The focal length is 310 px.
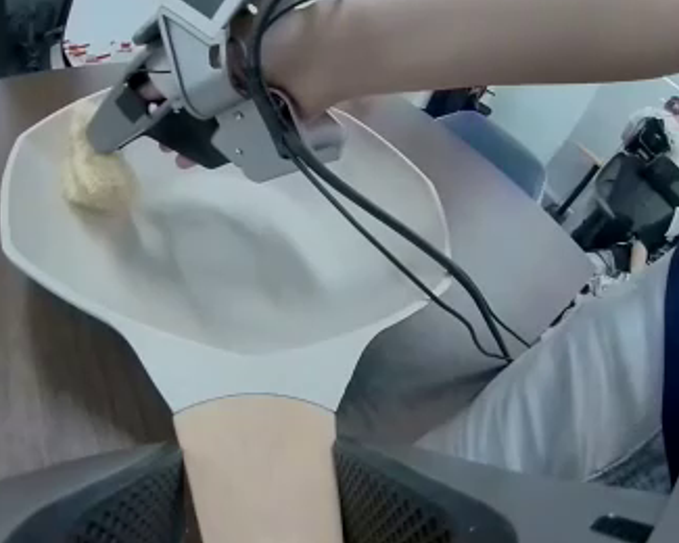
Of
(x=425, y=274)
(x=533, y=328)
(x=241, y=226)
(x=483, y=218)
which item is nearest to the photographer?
(x=425, y=274)

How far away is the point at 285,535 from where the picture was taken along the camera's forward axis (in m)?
0.070

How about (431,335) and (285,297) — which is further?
(431,335)

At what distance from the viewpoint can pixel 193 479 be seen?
7.4 cm

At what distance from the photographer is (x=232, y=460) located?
0.263ft

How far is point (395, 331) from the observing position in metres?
0.273

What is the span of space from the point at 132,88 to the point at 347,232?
0.206m

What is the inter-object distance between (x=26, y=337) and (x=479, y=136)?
97.3 cm

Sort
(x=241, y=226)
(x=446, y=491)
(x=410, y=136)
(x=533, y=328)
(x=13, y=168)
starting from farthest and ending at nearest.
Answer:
(x=410, y=136) → (x=533, y=328) → (x=241, y=226) → (x=13, y=168) → (x=446, y=491)

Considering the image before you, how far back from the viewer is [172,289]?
0.686 ft

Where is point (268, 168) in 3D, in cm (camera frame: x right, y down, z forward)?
(-4.2, -6.4, 18.7)

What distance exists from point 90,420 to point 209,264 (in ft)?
0.476

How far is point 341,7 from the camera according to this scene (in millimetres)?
136

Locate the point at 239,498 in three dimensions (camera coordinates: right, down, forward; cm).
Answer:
(-2.5, 6.4, 7.4)

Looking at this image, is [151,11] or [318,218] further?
[151,11]

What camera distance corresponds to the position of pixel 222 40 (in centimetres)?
12.4

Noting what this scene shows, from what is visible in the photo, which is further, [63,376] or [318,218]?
[318,218]

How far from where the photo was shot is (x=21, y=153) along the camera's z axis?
0.131 m

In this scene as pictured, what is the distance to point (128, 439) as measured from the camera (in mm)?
138

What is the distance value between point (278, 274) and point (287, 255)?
0.023 m

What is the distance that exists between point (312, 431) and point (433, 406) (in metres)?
0.175

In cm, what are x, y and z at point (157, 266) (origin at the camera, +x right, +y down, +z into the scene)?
(-13.7, -0.5, 21.5)

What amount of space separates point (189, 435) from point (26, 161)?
0.204 metres
